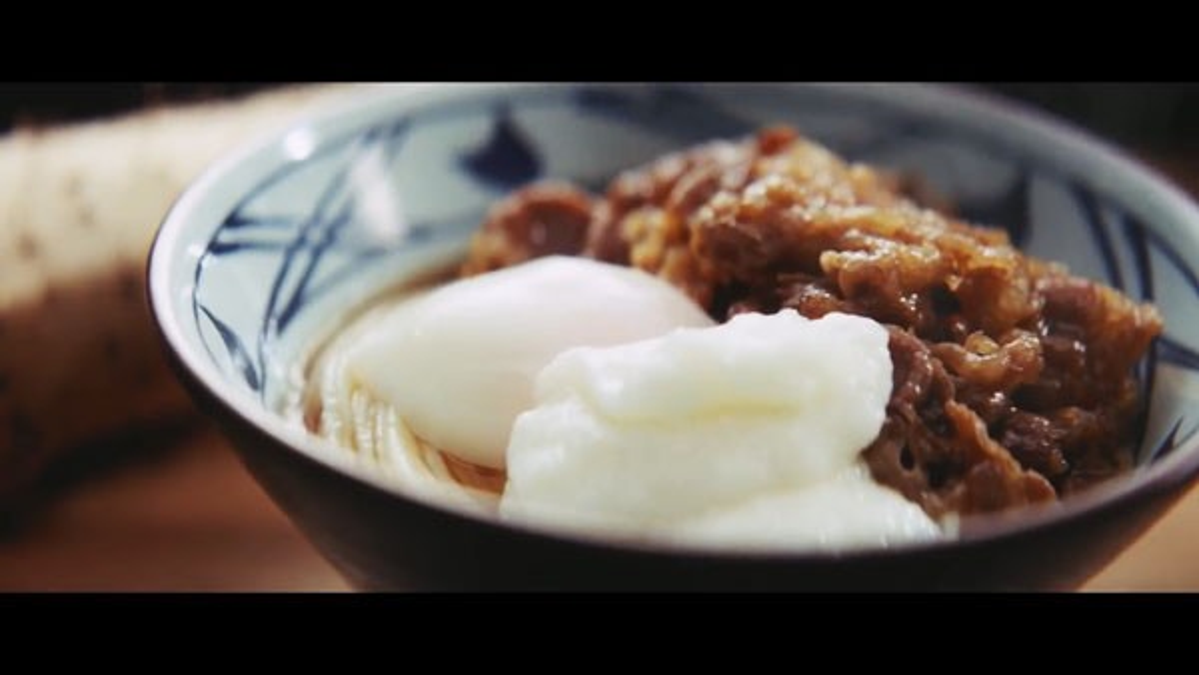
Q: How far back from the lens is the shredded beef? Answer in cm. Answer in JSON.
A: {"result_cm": 32.0}
